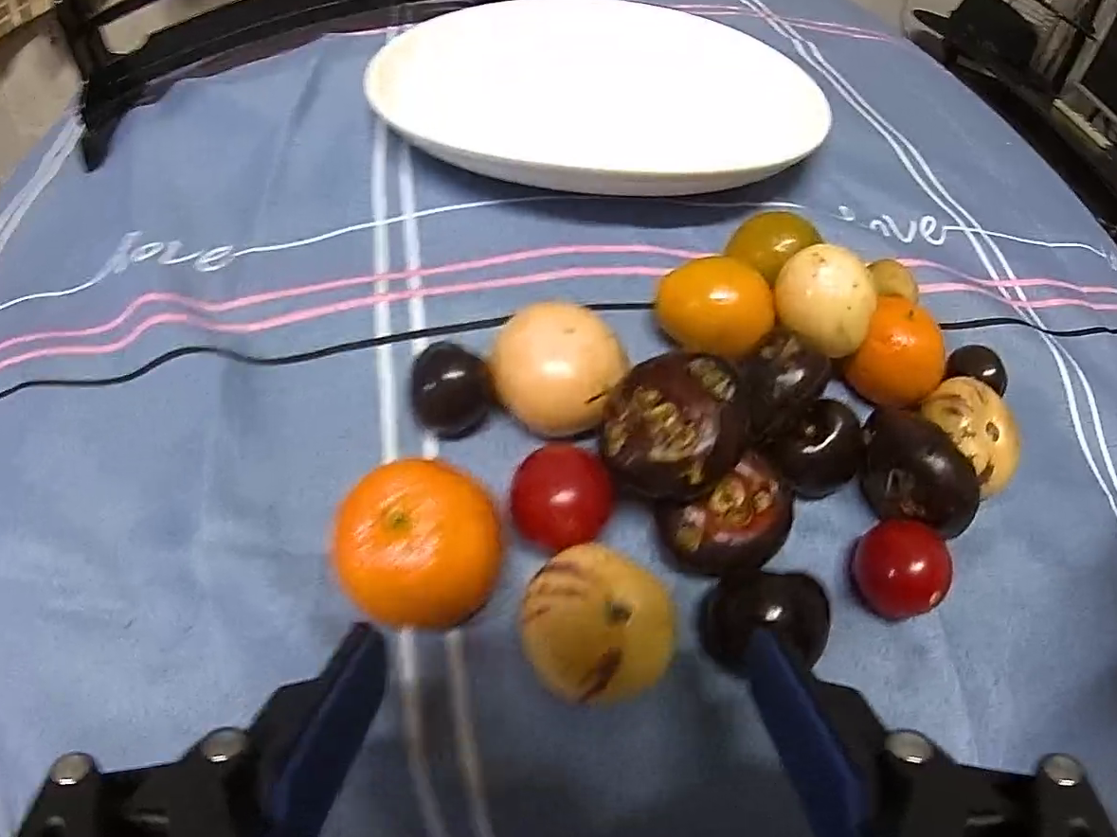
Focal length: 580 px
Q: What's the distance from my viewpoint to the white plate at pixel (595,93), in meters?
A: 0.290 meters from the camera.
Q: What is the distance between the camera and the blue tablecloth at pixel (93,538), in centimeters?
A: Around 15.8 centimeters.
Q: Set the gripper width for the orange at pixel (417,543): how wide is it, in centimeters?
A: The orange at pixel (417,543): about 4.4 centimeters.
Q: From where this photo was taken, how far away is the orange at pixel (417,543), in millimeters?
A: About 136 millimeters from the camera.
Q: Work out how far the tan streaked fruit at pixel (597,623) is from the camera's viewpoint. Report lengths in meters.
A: The camera is 0.135 meters from the tan streaked fruit at pixel (597,623).
